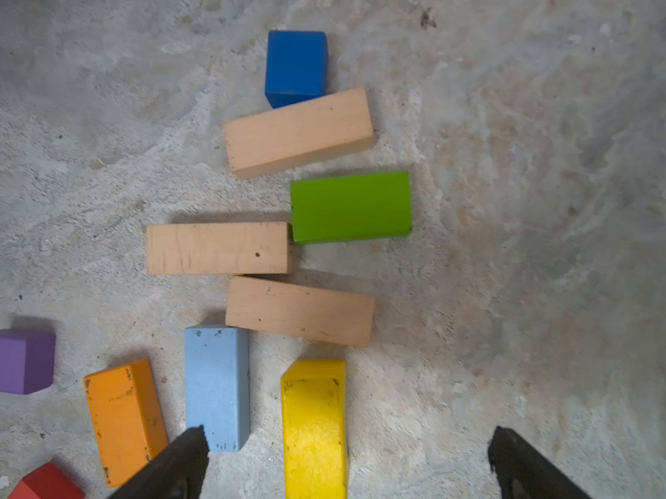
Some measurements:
[request] The red cube at pixel (46, 495) — how much sideways and how much up or down to line up, in mm?
[reply] left by 169 millimetres, down by 88 millimetres
[request] how far is the hand from the dark-blue cube at pixel (296, 55) at the finger tips
(Unit: mm)
[reply] around 169 millimetres
[request] Are my finger tips less than 48 millimetres off from the green bar at pixel (359, 206)? True or false?
[reply] false
[request] To aim at the plain tan wooden bar at pixel (316, 314), where should the TCP go, across and up or down, in mm?
[reply] left by 15 millimetres, up by 2 millimetres
[request] Should the TCP slide left or right to align with the purple cube at pixel (14, 355)?
[reply] left
